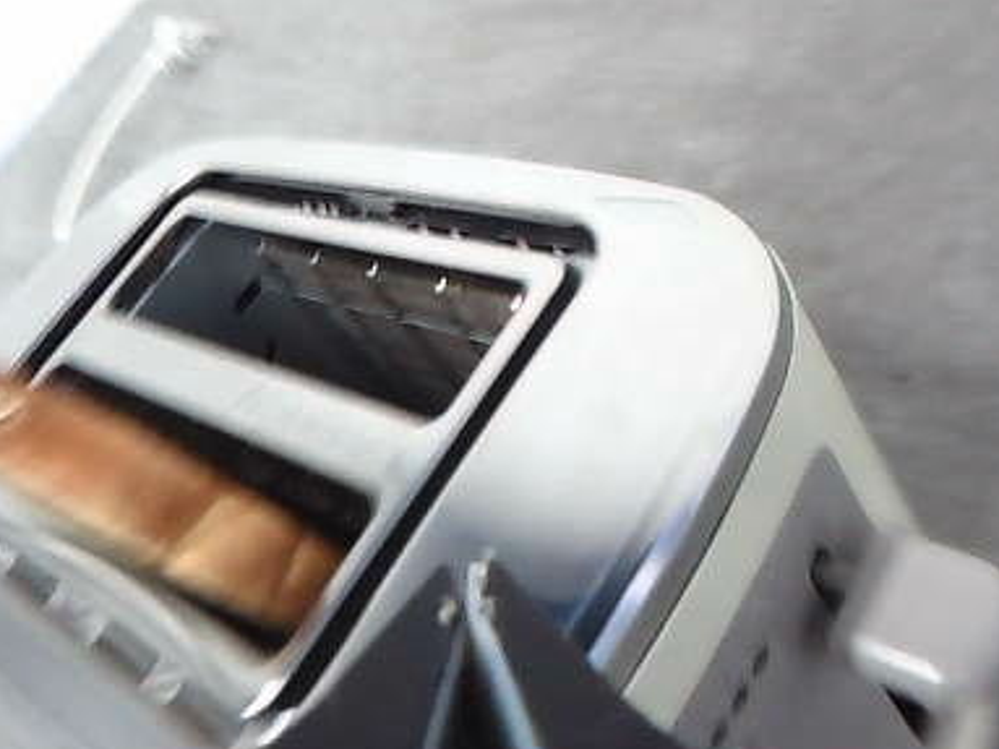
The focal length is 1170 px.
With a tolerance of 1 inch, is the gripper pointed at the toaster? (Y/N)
Y
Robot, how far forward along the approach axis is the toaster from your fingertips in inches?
3.7 inches or so.
